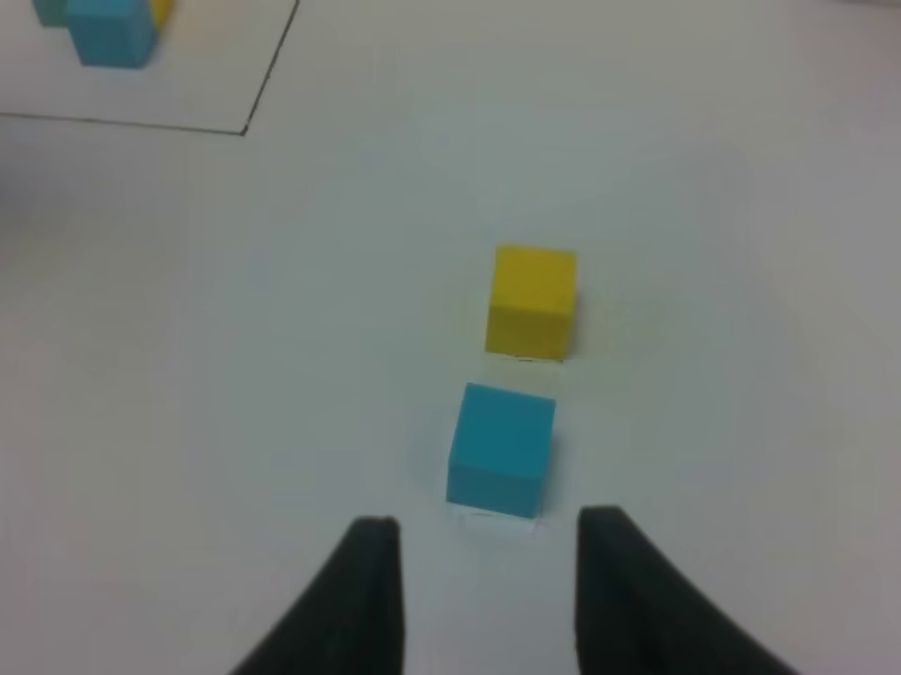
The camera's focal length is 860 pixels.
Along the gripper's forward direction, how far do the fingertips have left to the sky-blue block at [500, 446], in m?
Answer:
0.220 m or so.
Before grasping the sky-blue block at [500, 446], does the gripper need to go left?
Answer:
No
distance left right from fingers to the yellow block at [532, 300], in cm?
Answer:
Close to 4.5 cm to the right.
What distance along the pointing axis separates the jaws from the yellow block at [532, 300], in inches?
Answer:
Around 11.3 in forward.
